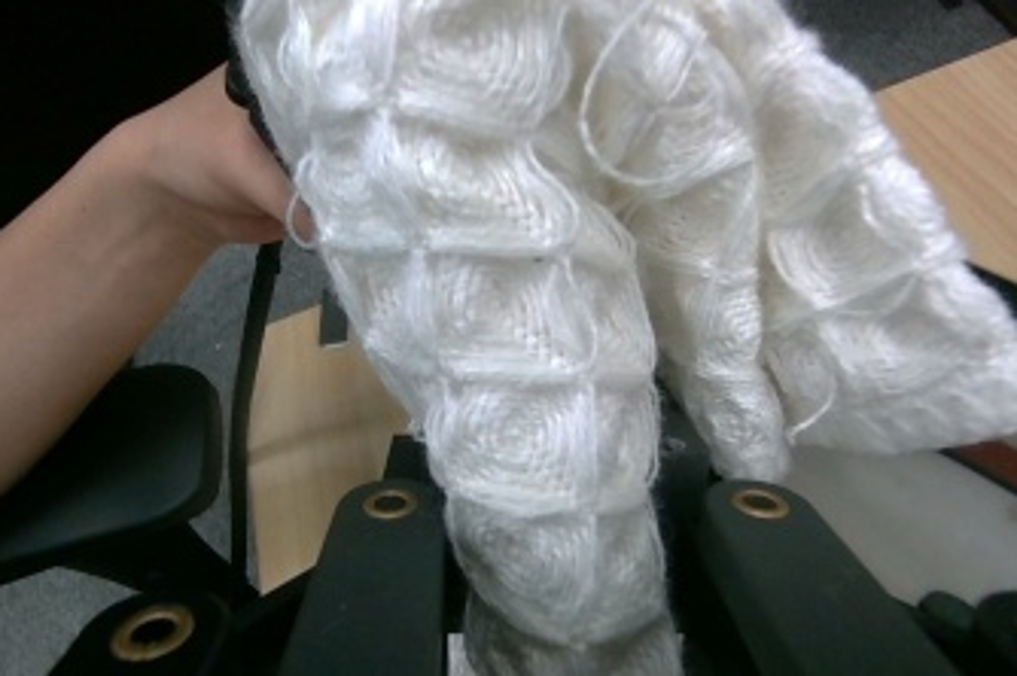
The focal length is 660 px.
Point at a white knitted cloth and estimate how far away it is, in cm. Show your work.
Location: (589, 162)
Opposite edges: (391, 388), (934, 198)
Size in pixels = √((934 − 391)² + (388 − 198)²) = 575 px
Real size ≈ 6.8 cm
Depth = focal length × real size / size in pixels = 660 × 6.8 / 575 = 7.8 cm
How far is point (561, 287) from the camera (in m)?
0.07
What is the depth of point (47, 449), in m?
0.31
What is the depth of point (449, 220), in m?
0.07
